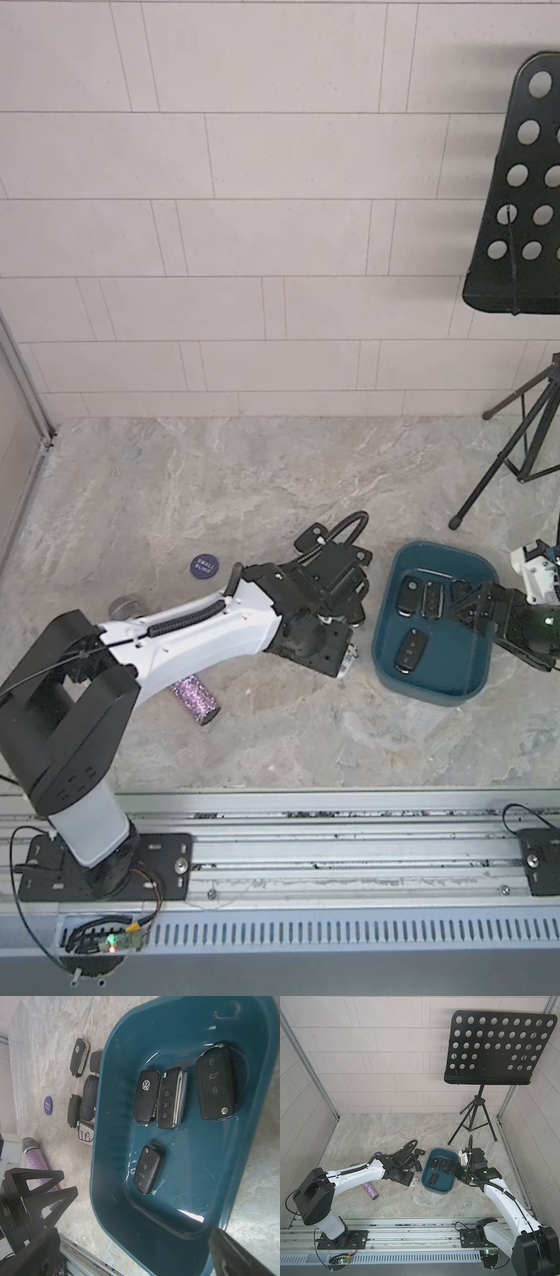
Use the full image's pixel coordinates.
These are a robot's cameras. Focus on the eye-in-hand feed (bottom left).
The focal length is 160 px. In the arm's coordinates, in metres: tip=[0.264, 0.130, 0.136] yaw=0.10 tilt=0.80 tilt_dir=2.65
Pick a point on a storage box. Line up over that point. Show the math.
Storage box: at (102, 1165)
Spot straight below the gripper: (200, 1186)
Error right in the image ~ -0.113 m
Error up in the image ~ 0.016 m
Image right, in the arm's axes = (cos(yaw), sin(yaw)) = (cos(0.10), sin(0.10)) = (0.995, 0.100)
Image up, in the arm's axes = (-sin(yaw), cos(yaw)) = (-0.100, 0.995)
Move = error right * image right + error up * image up = -0.113 * (0.995, 0.100) + 0.016 * (-0.100, 0.995) = (-0.114, 0.005) m
Target = tip + move = (0.264, 0.130) + (-0.114, 0.005) = (0.150, 0.135) m
Length of the move = sqrt((-0.114)**2 + 0.005**2) = 0.114 m
Lined up already (within 0.02 m)? 0.114 >= 0.02, so no
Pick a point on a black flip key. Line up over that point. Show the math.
Black flip key: at (145, 1098)
Spot straight below the gripper: (200, 1186)
Error right in the image ~ -0.066 m
Error up in the image ~ 0.102 m
Image right, in the arm's axes = (cos(yaw), sin(yaw)) = (cos(0.10), sin(0.10)) = (0.995, 0.100)
Image up, in the arm's axes = (-sin(yaw), cos(yaw)) = (-0.100, 0.995)
Move = error right * image right + error up * image up = -0.066 * (0.995, 0.100) + 0.102 * (-0.100, 0.995) = (-0.076, 0.095) m
Target = tip + move = (0.264, 0.130) + (-0.076, 0.095) = (0.188, 0.225) m
Length of the move = sqrt((-0.076)**2 + 0.095**2) = 0.122 m
Lined up already (within 0.02 m)? 0.122 >= 0.02, so no
